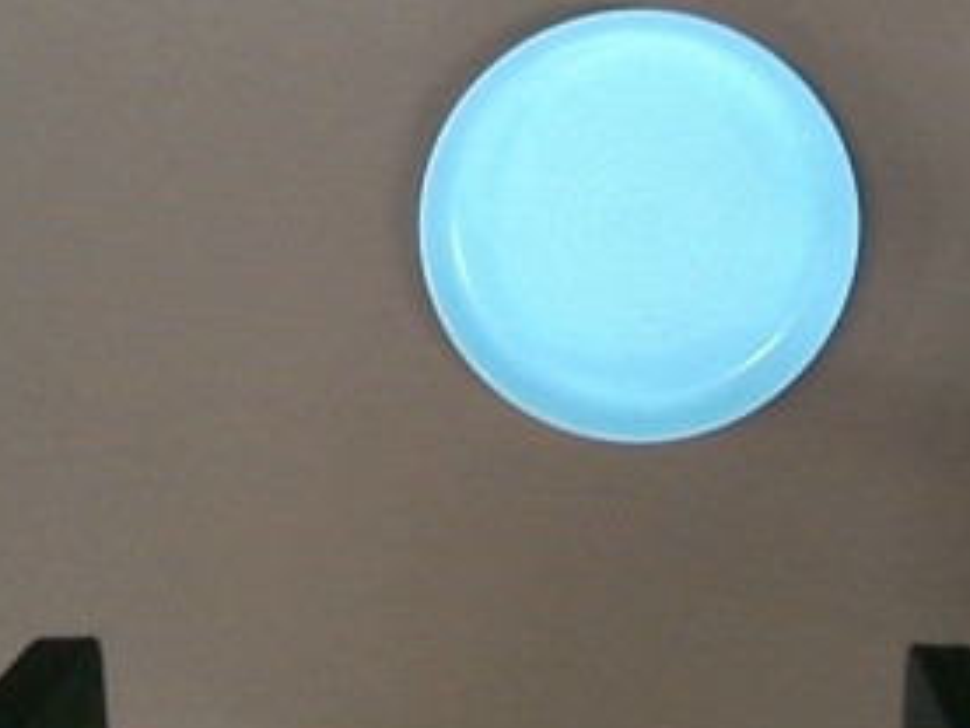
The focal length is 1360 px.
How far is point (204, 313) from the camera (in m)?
0.607
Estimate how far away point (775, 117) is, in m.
0.574
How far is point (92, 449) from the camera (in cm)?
61.9
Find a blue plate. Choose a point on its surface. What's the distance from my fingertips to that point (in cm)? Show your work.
Where the fingertips would meet: at (503, 720), depth ≈ 16.4 cm
Blue plate: at (642, 225), depth ≈ 58.8 cm
Ahead = object depth - fingertip depth = 58.8 - 16.4 = 42.4 cm
Right of the fingertips ≈ 3.3 cm
Down from the fingertips ≈ -5.4 cm
Straight-line distance = √(ahead² + right² + down²) = √(42.4² + 3.3² + (-5.4)²) = 42.9 cm
